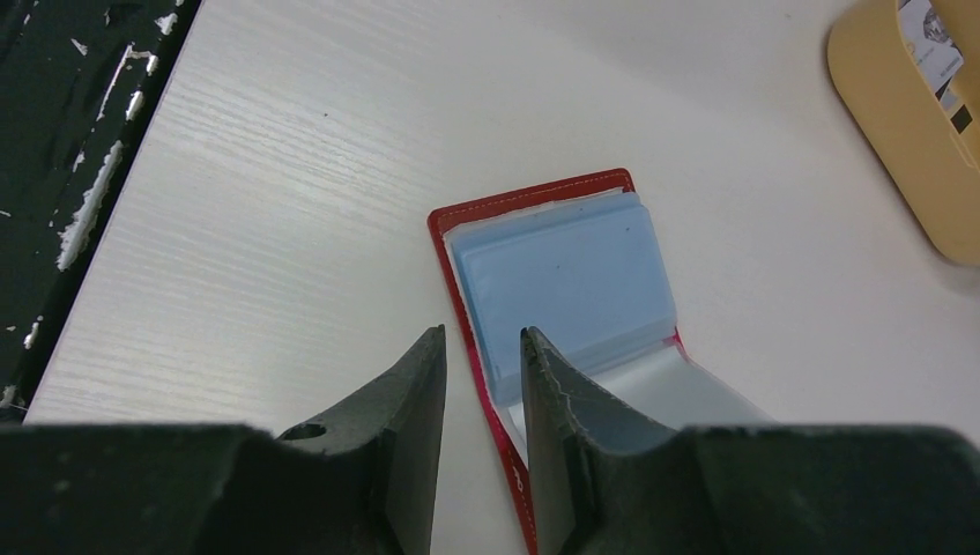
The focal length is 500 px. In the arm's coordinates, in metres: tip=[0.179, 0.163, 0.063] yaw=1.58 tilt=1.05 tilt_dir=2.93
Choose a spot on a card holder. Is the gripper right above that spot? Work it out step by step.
Card holder: at (546, 248)
Where the gripper would land: (433, 337)
Gap right in the image ≈ 0.046 m
Gap up in the image ≈ 0.039 m
Image right, in the arm's axes = (cos(yaw), sin(yaw)) = (cos(1.58), sin(1.58)) = (-0.009, 1.000)
Image up, in the arm's axes = (-sin(yaw), cos(yaw)) = (-1.000, -0.009)
Move = gap right · image right + gap up · image up = 0.046 · (-0.009, 1.000) + 0.039 · (-1.000, -0.009) = (-0.039, 0.046) m
New position = tip + move = (0.179, 0.163) + (-0.039, 0.046) = (0.140, 0.209) m
Length of the move = √((-0.039)² + 0.046²) = 0.060 m
Lined up (within 0.02 m)? 0.060 ≥ 0.02, so no
